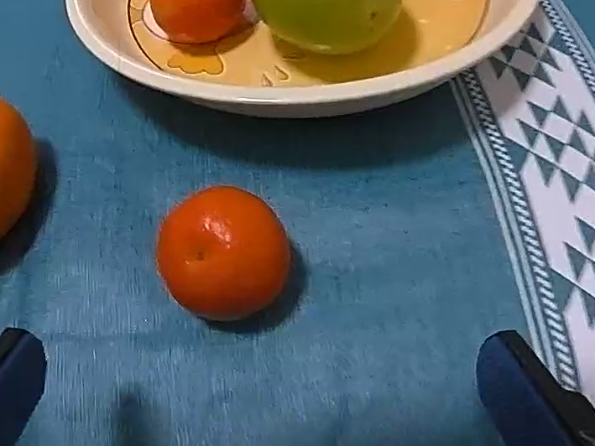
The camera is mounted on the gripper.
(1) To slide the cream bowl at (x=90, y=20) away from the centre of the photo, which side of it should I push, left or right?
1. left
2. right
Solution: 2.
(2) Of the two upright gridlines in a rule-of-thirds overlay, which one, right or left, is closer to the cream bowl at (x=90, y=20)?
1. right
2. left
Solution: 2.
